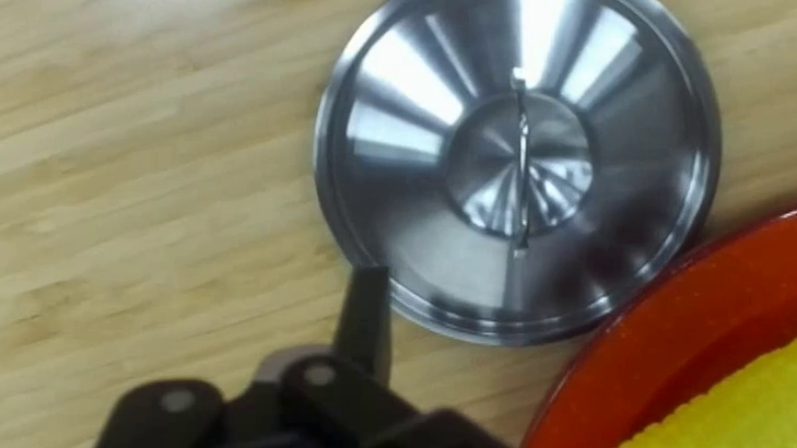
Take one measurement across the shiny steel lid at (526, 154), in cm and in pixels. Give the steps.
True size ≈ 12.1 cm
Endpoints: (383, 5), (647, 281)
Size in the image = √((647 - 383)² + (281 - 5)²) = 382 px
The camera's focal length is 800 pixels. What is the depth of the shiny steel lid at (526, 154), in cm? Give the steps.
Depth = focal length × true size / size in the image = 800 × 12.1 / 382 = 25.3 cm
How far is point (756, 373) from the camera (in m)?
0.26
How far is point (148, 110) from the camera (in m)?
0.24
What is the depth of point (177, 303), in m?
0.26
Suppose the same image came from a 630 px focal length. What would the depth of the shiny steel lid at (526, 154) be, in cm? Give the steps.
Depth = focal length × true size / size in the image = 630 × 12.1 / 382 = 20.0 cm
